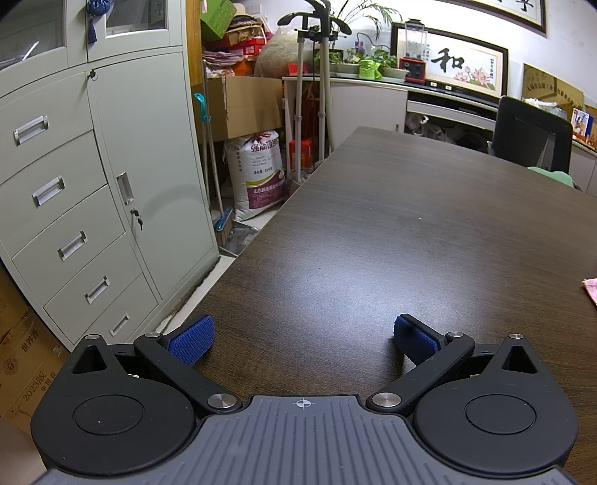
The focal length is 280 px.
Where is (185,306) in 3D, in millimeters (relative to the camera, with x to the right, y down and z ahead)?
(-541, 242, 1159)

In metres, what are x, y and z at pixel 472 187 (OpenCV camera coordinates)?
(0.231, -0.091, 0.329)

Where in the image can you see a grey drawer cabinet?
[86,179]

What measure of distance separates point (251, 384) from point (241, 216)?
1.527 m

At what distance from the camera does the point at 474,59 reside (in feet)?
4.347

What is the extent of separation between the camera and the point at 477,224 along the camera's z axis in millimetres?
254

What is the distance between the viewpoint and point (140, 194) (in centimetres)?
81.9

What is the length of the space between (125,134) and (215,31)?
1267 mm

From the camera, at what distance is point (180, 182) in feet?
3.256

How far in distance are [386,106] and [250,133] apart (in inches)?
29.51

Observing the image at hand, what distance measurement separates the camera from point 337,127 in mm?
1486

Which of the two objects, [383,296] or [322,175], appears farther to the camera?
[322,175]

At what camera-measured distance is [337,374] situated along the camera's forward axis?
13.7 cm

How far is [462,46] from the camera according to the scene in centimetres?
130.9

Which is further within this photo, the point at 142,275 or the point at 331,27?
the point at 331,27

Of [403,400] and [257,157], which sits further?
[257,157]

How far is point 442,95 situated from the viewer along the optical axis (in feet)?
3.840

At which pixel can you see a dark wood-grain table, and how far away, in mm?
(410, 231), 240 mm

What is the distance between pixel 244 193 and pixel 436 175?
1346 mm
